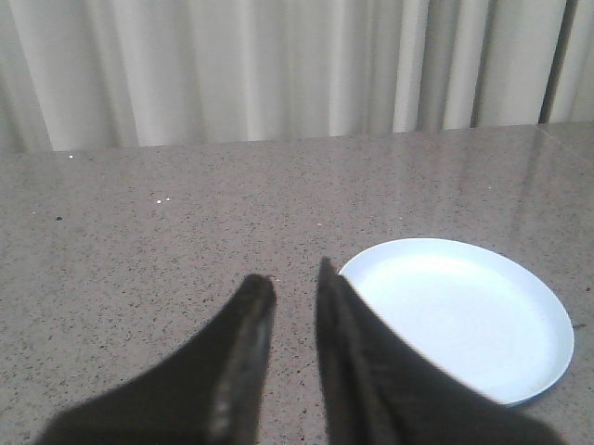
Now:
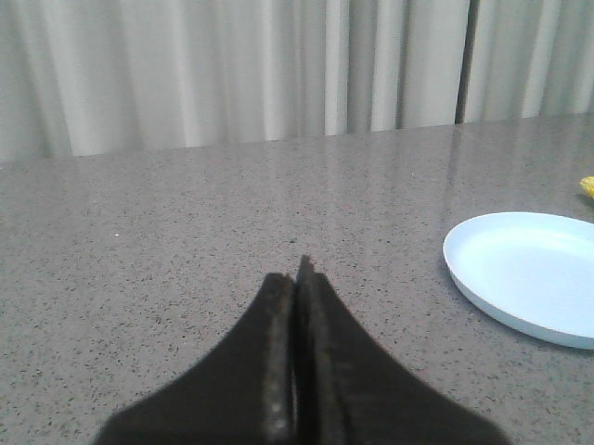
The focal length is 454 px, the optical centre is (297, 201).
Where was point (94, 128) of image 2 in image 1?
[160, 120]
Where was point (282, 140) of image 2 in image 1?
[347, 136]
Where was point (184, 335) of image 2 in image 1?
hidden
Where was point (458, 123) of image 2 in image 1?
[541, 123]
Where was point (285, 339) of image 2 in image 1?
on the gripper
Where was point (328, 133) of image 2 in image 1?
[396, 130]
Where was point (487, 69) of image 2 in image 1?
[581, 67]
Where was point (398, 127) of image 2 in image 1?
[473, 126]
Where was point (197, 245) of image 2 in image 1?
[258, 262]
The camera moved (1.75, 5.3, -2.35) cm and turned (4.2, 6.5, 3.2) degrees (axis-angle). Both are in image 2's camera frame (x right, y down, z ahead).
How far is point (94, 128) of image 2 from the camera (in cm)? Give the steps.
Same point in image 1: (160, 120)
Lens distortion: small
With the camera's turn undone = (160, 120) rotated by (-4.2, -6.5, -3.2) degrees = (100, 161)
Shift in y = 161 − 128 = 33 px
Pixels from centre = 161 − 201 = -40 px
Depth = (focal length × move down − pixels from centre × move ahead) / shift = (454 × 5.3 − (-40) × (-2.35)) / 33 = (2406.2 − 94) / 33 = 2312.2 / 33 = 70.1 cm
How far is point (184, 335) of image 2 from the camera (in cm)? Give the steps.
Same point in image 1: hidden, so can't triangulate
Depth ≈ 34.7 cm
